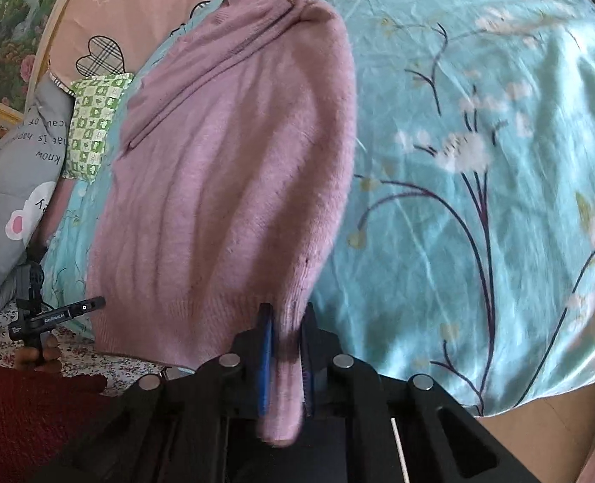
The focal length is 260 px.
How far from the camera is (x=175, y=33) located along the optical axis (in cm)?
43.4

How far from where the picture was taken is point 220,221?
17.5 centimetres

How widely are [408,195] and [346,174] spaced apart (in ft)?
0.106

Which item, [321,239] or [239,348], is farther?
[321,239]

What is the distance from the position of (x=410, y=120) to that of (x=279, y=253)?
0.344 feet

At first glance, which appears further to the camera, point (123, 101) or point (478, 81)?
point (123, 101)

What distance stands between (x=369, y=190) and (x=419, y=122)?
5.1 centimetres

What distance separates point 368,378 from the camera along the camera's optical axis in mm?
69

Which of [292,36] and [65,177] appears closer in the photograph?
[292,36]

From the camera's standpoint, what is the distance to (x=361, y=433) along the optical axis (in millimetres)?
49

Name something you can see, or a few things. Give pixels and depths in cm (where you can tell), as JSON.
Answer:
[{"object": "green checked cloth", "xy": [94, 125], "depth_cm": 52.8}, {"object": "pink pillow", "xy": [125, 15]}, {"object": "dark red sleeve", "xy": [2, 422]}, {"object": "grey quilt", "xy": [2, 184]}]

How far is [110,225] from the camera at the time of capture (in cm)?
31.0

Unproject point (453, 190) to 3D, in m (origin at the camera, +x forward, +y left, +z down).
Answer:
(0.108, -0.076, -0.024)

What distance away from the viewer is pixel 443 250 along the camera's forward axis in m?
0.105

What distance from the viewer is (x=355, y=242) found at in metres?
0.126

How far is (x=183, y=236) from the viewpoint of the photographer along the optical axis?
0.196 metres

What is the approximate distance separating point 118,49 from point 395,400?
0.832 m

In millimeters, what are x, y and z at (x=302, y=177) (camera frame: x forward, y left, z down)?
(138, -3, -34)
